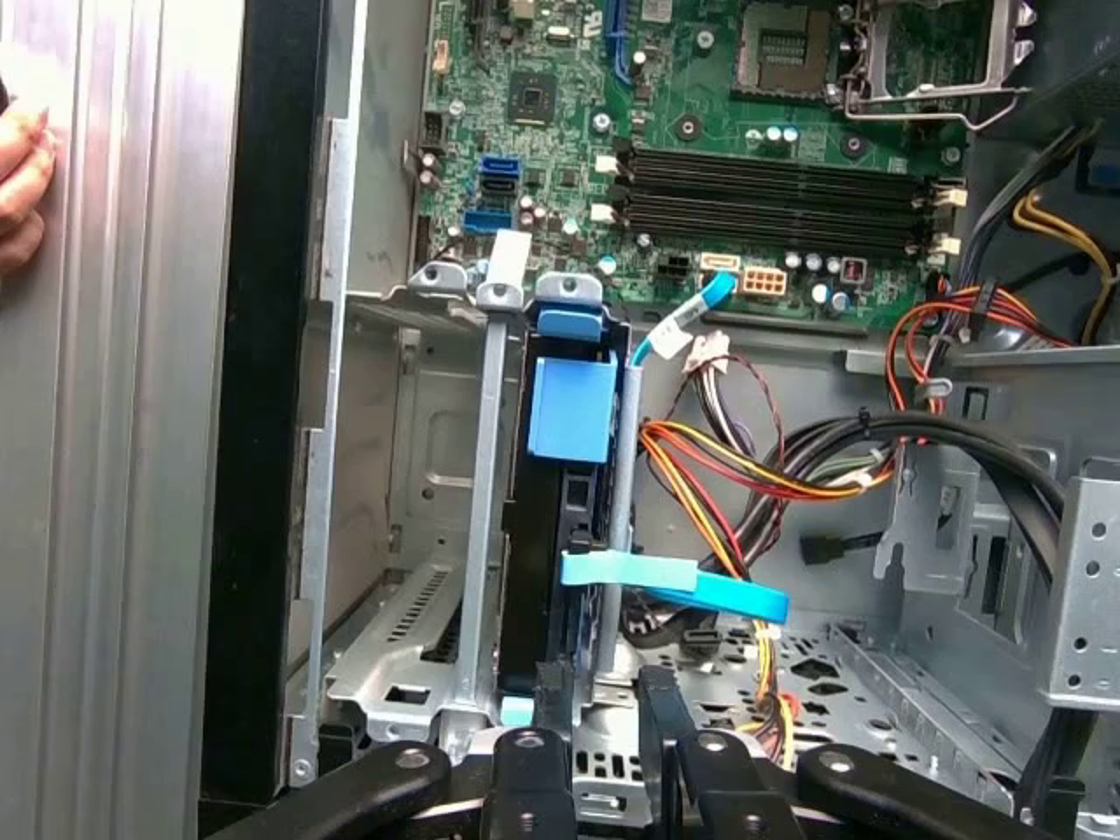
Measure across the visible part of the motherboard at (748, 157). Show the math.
True span ≈ 24.1 cm
Edge pixels: (422, 133), (961, 173)
Span in pixels = √((961 - 422)² + (173 - 133)²) = 540 px
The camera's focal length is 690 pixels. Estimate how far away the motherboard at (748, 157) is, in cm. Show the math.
Depth = focal length · true span / span in pixels = 690 · 24.1 / 540 = 30.8 cm
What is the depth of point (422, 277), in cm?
17.9
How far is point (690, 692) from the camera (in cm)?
25.8
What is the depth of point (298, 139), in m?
0.16
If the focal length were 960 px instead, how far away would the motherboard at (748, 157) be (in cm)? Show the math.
Depth = focal length · true span / span in pixels = 960 · 24.1 / 540 = 42.8 cm
